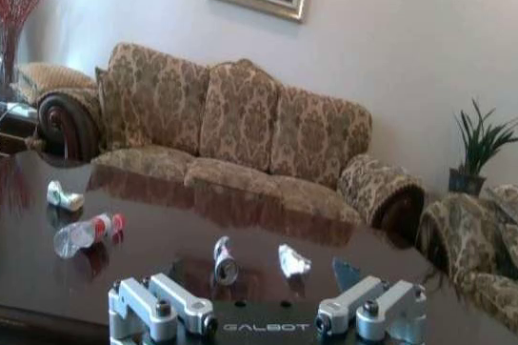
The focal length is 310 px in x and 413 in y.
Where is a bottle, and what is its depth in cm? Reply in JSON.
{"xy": [81, 234], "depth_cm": 71.0}
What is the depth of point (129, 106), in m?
2.073
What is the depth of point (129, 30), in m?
2.555
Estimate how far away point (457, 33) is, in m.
2.622
